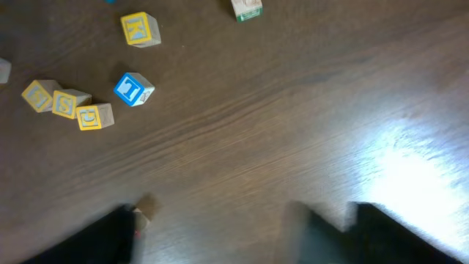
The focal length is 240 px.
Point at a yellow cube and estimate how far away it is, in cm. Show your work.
Pixel: (38, 92)
Opposite edges: (31, 106), (55, 81)
Apparent size = √((55 − 31)² + (106 − 81)²) = 35 px
True size ≈ 4.3 cm
Distance from the camera = focal length × true size ÷ apparent size = 240 × 4.3 ÷ 35 = 29.5 cm
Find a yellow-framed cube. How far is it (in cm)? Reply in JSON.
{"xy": [70, 98], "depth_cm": 29.8}
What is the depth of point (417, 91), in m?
0.29
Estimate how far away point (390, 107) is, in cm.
29.3
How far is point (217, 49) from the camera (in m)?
0.30
